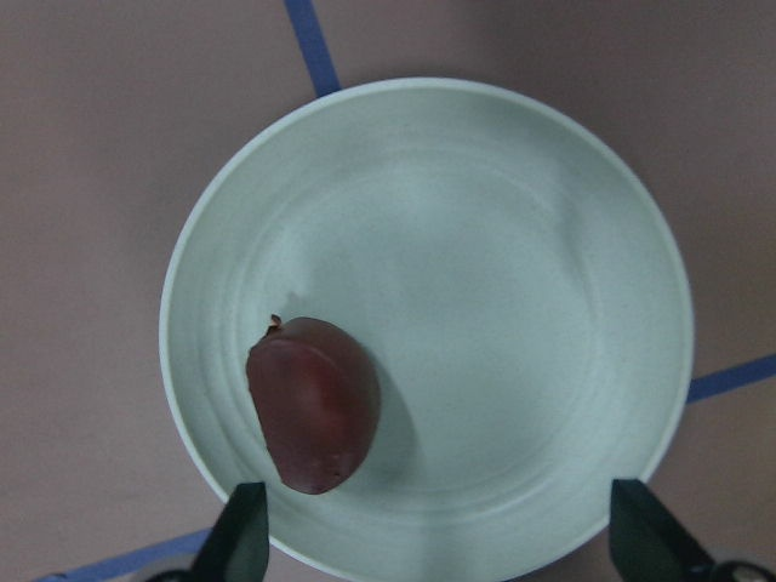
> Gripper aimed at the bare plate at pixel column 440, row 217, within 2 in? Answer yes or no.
no
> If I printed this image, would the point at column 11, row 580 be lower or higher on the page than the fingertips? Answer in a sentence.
In the image, the point at column 11, row 580 appears lower than the fingertips.
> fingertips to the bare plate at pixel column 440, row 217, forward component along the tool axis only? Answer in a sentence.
Measured along the approach axis, the fingertips are short of the bare plate at pixel column 440, row 217 by 7 cm.
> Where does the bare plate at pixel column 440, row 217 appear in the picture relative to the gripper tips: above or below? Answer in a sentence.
The bare plate at pixel column 440, row 217 appears above the gripper tips in the picture.
